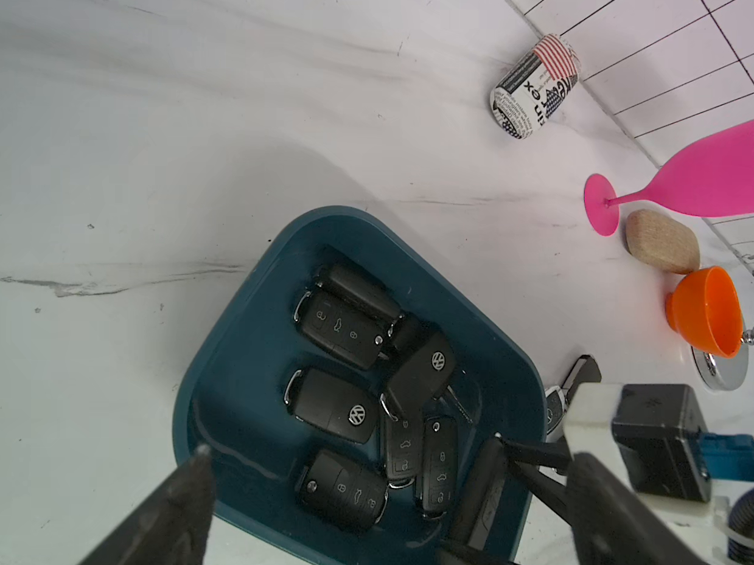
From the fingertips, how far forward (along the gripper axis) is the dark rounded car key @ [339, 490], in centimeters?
About 10.4 centimeters.

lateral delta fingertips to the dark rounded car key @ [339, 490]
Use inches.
Left 1.1 inches.

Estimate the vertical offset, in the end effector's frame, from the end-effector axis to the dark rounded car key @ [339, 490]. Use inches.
Down 6.5 inches.

